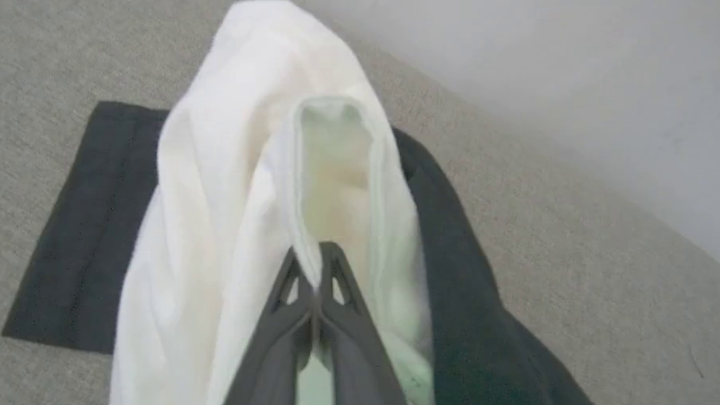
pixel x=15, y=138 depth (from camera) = 5.7 in.
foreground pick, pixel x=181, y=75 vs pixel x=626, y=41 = Pixel x=181, y=75.
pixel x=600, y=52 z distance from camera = 12.2 in.
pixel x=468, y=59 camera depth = 14.1 in.
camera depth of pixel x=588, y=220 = 10.7 in.
